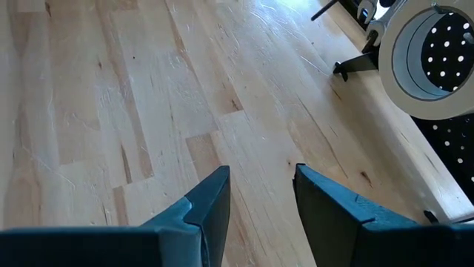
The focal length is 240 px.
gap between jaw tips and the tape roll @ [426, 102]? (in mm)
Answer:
204 millimeters.
